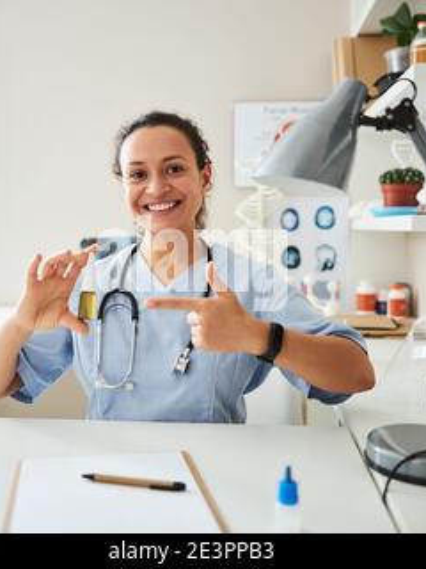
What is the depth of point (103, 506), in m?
0.787
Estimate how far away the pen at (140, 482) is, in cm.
82.8
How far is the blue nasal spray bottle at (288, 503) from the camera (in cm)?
75.6
